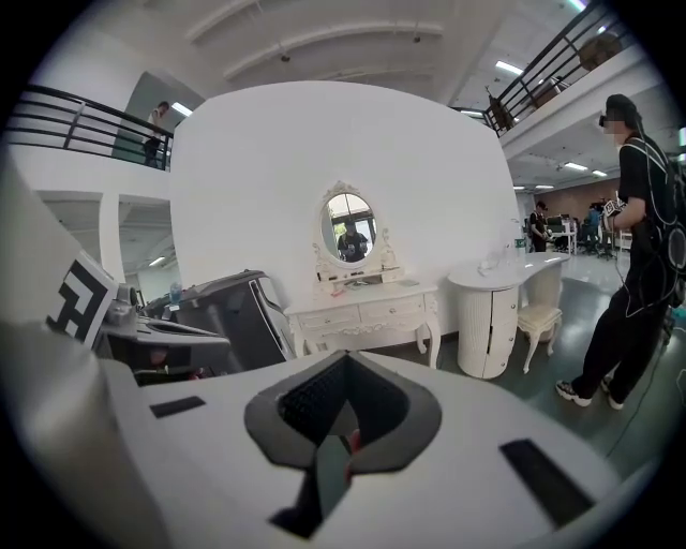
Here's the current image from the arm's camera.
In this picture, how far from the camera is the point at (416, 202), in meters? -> 1.201 meters.
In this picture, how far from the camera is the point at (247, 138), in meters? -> 1.150 meters.
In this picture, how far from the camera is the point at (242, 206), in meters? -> 1.275 meters.
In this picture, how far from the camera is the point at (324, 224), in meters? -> 1.304 meters.
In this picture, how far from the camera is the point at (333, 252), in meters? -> 1.339 meters.
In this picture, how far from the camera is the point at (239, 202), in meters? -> 1.268 meters.
